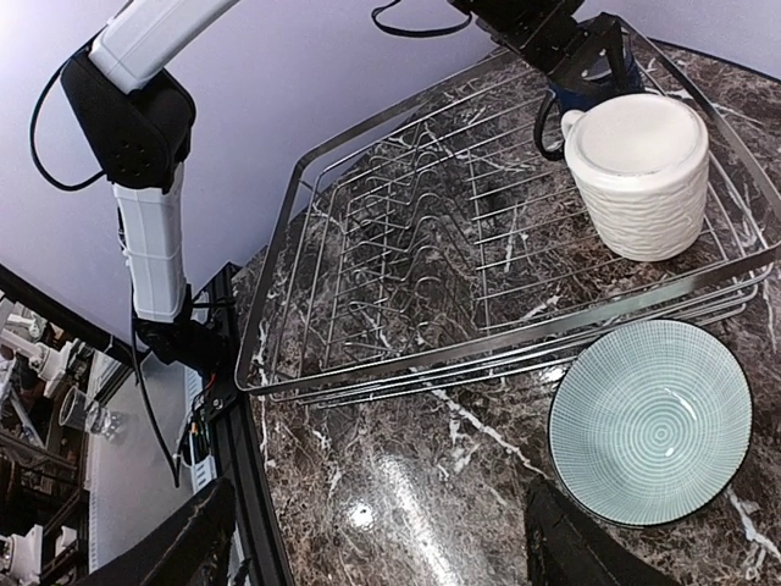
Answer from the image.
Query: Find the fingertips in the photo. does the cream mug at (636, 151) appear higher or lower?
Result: higher
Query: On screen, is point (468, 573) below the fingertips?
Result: yes
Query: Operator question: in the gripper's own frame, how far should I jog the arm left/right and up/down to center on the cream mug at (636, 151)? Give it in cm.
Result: right 15.9, then up 7.3
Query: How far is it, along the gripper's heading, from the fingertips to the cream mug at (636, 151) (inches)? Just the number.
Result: 6.7
